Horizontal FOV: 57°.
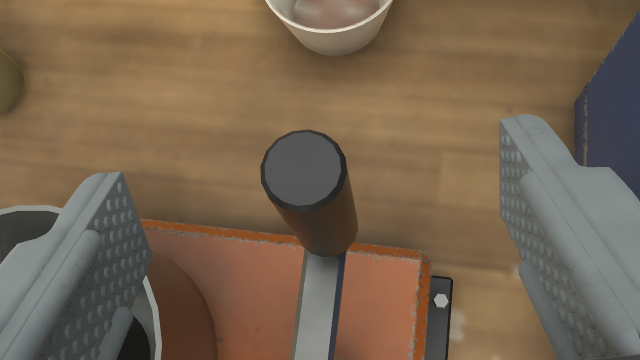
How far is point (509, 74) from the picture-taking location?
0.471 m

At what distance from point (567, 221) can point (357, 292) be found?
0.945 feet

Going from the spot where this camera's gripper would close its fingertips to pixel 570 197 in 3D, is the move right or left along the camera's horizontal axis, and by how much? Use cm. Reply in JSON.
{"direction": "right", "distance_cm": 4.8}

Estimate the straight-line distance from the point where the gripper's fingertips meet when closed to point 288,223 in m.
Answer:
0.031

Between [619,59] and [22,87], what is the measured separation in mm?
470

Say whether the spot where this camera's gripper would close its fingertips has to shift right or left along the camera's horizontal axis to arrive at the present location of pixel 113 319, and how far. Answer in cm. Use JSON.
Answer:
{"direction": "left", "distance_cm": 4.6}

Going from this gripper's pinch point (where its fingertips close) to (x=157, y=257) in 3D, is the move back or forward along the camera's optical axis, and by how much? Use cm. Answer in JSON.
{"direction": "forward", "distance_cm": 20.2}

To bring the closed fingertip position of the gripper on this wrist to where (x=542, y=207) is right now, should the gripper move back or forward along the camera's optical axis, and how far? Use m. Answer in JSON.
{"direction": "back", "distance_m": 0.044}

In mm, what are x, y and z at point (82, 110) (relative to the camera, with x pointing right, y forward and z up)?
(-203, 503, 60)

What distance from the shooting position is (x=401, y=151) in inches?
18.16

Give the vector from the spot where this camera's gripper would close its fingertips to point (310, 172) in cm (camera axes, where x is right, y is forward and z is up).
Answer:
(-0.1, 0.5, 0.5)

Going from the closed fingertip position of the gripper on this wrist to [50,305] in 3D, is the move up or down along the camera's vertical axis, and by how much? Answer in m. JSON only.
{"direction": "down", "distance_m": 0.020}

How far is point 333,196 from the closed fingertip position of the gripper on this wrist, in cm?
0.6

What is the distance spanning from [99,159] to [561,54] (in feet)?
1.267

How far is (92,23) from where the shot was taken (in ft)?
1.737

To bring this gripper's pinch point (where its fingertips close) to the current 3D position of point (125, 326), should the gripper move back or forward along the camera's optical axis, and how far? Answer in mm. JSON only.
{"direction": "back", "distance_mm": 20}

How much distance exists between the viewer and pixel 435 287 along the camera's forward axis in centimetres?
42.2

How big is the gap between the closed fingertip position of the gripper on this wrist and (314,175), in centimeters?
0.6

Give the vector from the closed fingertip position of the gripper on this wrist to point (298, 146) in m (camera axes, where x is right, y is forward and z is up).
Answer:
(-0.004, 0.007, 0.012)

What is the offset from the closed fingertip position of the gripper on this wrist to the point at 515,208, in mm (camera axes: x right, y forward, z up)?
(46, -19, -3)
